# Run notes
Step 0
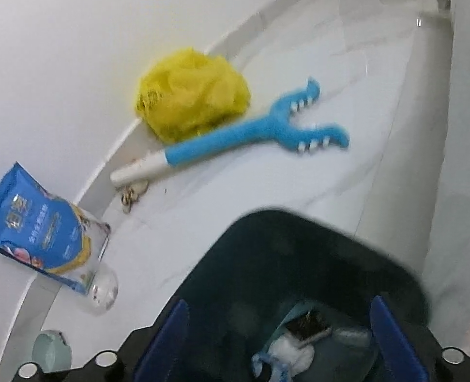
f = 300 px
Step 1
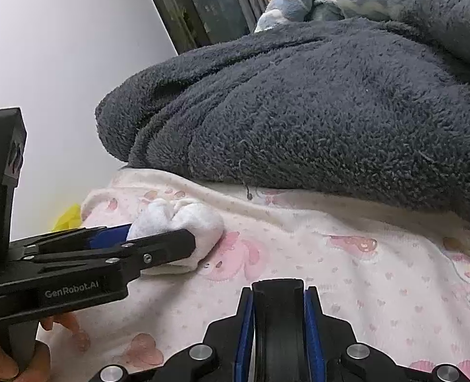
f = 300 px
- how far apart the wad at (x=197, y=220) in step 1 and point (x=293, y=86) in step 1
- 11.6 centimeters
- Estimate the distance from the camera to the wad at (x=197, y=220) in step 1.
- 19.3 centimeters
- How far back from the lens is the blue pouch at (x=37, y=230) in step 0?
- 60.1 centimeters
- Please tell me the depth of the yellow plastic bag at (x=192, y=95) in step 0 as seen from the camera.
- 79.5 centimeters
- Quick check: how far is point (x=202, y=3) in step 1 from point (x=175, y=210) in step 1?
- 243.6 centimeters
